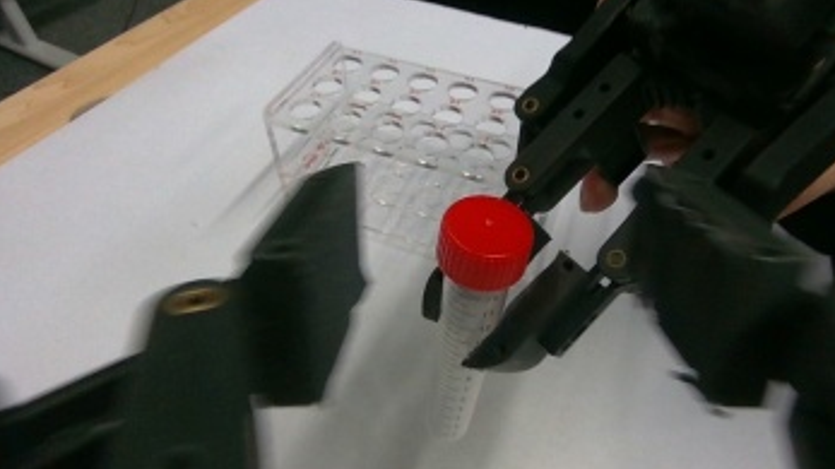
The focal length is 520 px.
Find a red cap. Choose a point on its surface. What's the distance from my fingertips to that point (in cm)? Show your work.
Where the fingertips would meet: at (494, 220), depth: about 11.4 cm
Red cap: at (487, 234), depth: about 11.8 cm
Ahead = object depth - fingertip depth = 11.8 - 11.4 = 0.4 cm
Right of the fingertips: about -0.1 cm
Down from the fingertips: about 0.4 cm
Total distance = sqrt(ahead^2 + right^2 + down^2) = sqrt(0.4^2 + (-0.1)^2 + 0.4^2) = 0.6 cm
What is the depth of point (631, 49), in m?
0.15
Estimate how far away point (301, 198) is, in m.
0.09
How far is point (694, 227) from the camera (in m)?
0.08
